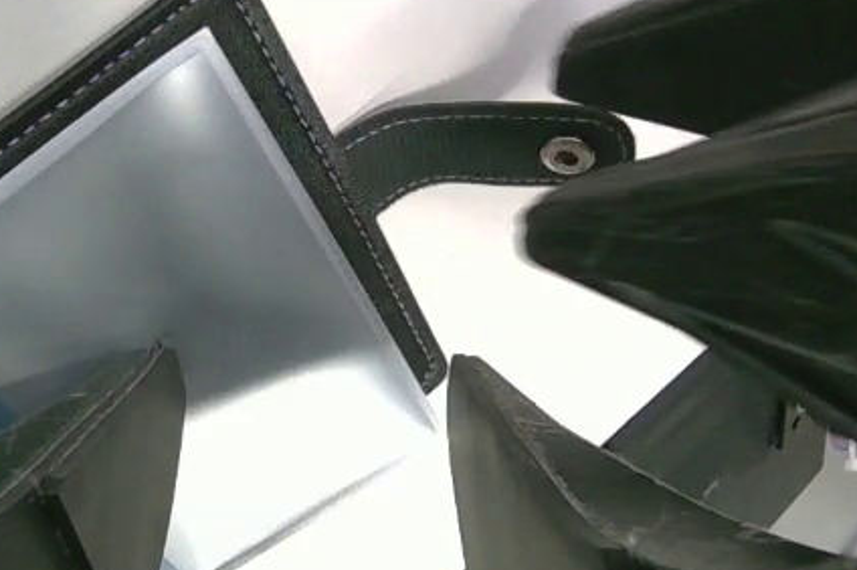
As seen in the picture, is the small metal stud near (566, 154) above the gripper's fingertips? yes
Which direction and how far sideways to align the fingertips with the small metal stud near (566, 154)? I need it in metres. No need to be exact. right 0.05 metres
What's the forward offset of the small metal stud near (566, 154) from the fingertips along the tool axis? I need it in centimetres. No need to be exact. 5 centimetres
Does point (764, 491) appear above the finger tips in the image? no
